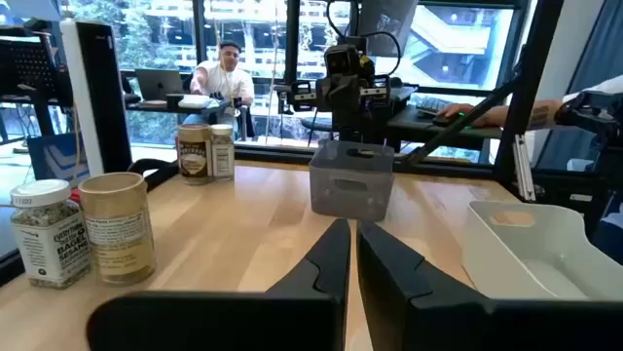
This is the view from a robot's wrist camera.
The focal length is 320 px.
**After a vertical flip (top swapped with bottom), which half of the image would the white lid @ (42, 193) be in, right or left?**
left

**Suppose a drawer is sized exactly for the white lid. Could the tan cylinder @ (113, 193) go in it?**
no

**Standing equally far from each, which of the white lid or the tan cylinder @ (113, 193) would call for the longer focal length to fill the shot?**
the white lid

